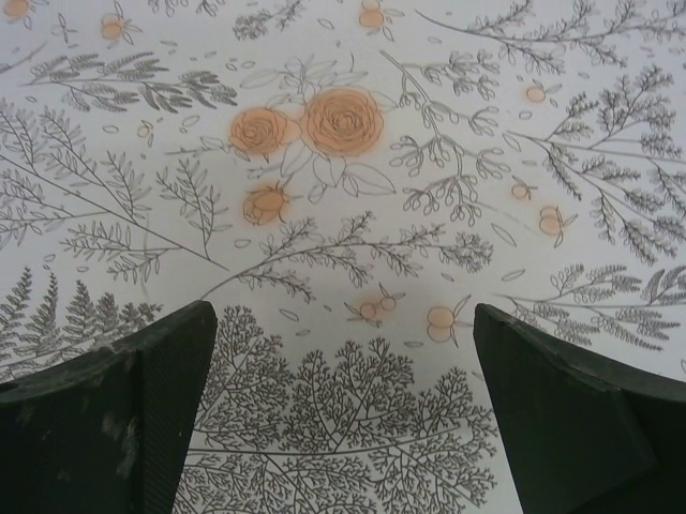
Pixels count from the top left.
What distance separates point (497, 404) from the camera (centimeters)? 12 centimeters.
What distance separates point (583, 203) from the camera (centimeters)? 19 centimeters.
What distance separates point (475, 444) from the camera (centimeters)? 16 centimeters.
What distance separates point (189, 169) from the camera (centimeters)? 20 centimeters.
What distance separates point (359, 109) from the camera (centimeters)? 21 centimeters.
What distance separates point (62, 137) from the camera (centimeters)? 21 centimeters.
